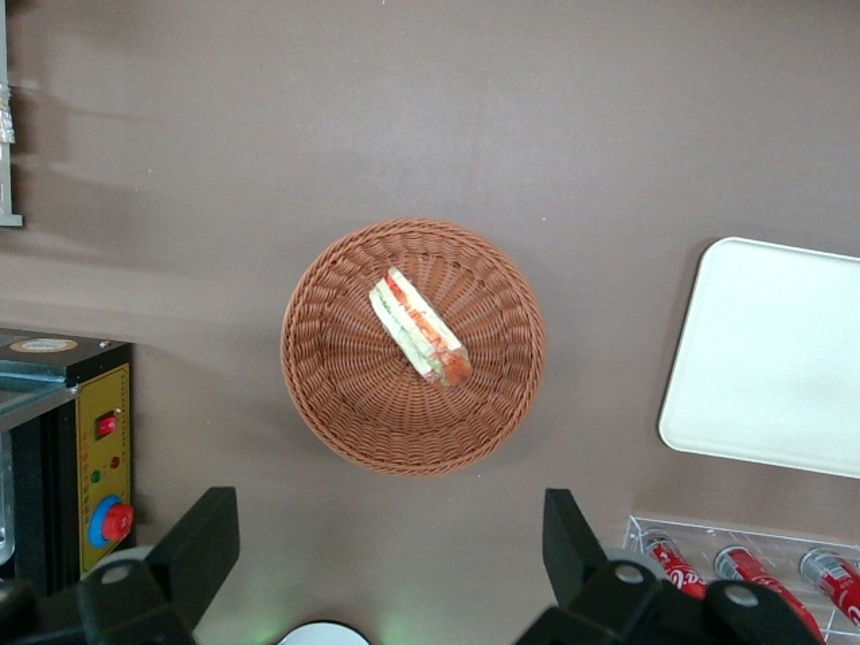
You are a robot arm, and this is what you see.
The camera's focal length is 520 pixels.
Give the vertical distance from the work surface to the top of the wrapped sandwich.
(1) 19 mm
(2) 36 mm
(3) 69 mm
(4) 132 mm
(4)
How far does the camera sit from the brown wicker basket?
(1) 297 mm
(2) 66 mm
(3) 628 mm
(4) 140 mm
(3)
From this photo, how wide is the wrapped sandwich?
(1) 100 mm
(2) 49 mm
(2)
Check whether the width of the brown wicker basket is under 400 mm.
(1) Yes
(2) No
(1)
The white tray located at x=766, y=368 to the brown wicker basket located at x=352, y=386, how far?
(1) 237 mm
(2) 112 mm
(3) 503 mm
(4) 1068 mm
(3)
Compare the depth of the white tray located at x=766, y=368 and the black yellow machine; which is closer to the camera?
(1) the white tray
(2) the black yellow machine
(2)
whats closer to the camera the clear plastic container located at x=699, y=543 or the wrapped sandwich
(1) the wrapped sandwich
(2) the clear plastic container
(1)
